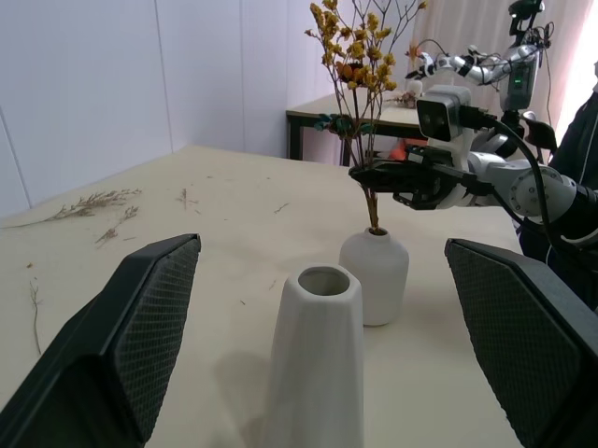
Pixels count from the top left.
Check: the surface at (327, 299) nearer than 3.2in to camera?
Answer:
no
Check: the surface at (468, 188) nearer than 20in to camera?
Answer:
yes
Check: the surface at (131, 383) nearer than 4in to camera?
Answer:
yes
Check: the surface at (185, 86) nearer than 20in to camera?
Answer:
no
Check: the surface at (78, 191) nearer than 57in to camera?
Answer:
yes
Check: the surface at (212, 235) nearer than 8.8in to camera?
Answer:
no
